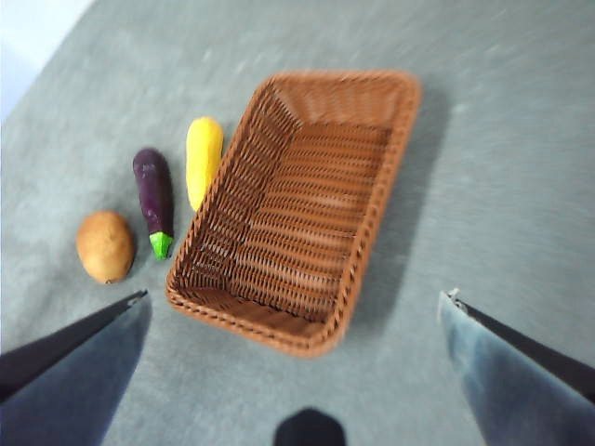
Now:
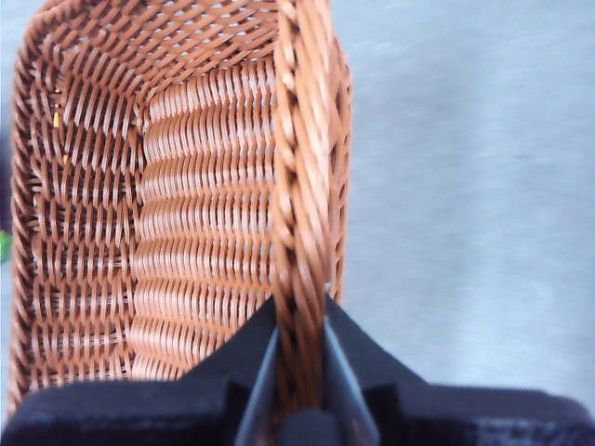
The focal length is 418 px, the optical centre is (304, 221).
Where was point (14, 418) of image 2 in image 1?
on the gripper
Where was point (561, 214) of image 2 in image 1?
out of view
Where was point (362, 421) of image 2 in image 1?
on the gripper
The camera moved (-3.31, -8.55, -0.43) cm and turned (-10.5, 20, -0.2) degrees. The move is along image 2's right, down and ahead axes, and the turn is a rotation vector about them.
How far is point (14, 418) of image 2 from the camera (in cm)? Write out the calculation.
Same point in image 1: it moves with the camera, so can't triangulate
Depth by eye ~ 5.4 cm
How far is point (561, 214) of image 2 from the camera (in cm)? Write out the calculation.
Same point in image 1: out of view, so can't triangulate
Depth by eye ~ 41.6 cm
